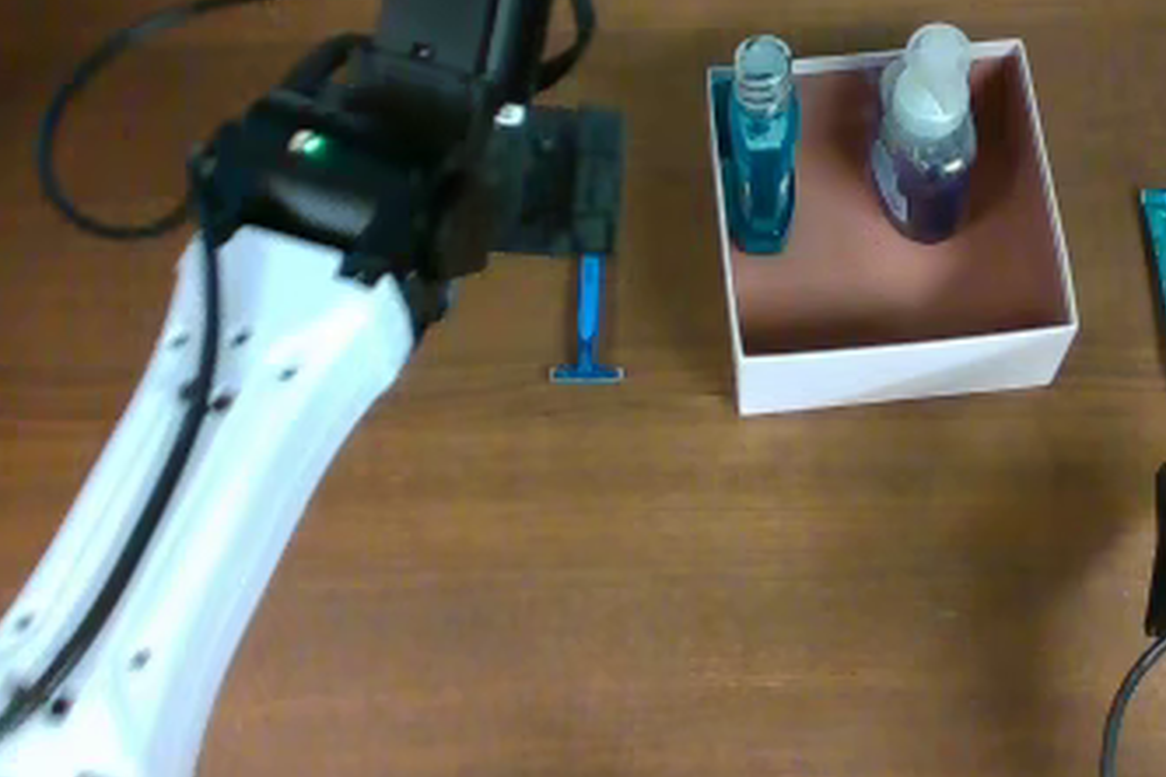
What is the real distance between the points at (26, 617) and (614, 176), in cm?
34.3
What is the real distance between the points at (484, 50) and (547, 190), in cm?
12.7
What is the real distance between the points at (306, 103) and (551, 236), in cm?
18.4
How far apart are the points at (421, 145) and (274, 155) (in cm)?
4.6
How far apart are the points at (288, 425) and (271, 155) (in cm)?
9.3
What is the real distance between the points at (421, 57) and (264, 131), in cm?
6.9
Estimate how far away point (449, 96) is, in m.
0.559
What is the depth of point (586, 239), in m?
0.716
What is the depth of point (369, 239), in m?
0.493
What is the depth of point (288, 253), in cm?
49.1
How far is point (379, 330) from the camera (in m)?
0.499
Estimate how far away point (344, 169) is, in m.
0.506
